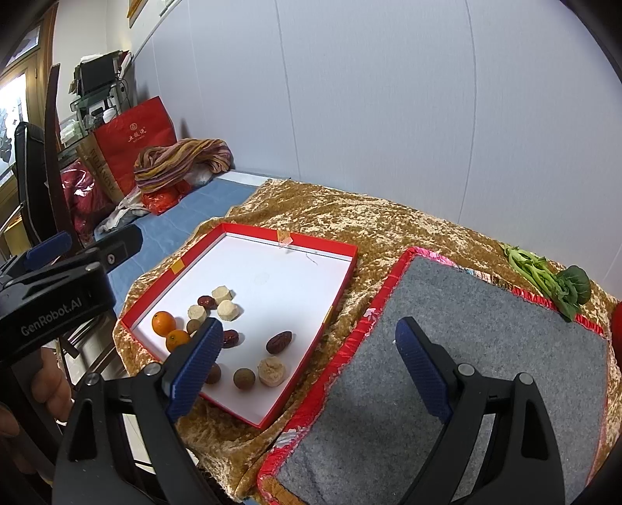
Relative to the camera, pixel (349, 272) sits at a depth of 299 mm.
Along the camera's viewing axis, pixel (152, 354) is 230 mm out.
Of pixel (328, 260) and pixel (453, 426), the more distant from the viewpoint is pixel (328, 260).
Along the camera's viewing axis, pixel (173, 237) is 462 mm out.
Measured from the camera, the farther of pixel (470, 269) and pixel (168, 222) is pixel (168, 222).
The real-world distance between pixel (349, 272) and pixel (152, 354) is approximately 271 mm.
